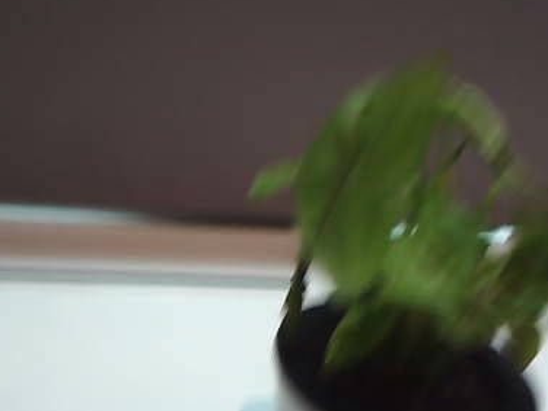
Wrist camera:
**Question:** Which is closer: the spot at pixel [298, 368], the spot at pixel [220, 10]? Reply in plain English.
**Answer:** The spot at pixel [298, 368] sits closer.

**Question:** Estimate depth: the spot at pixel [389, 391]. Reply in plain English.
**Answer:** Somewhere near 33.6 cm.

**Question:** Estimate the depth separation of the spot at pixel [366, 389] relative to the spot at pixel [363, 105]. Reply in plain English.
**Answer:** 8.0 cm.

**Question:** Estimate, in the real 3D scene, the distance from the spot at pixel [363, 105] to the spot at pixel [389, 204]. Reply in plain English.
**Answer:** It's about 4.3 cm.

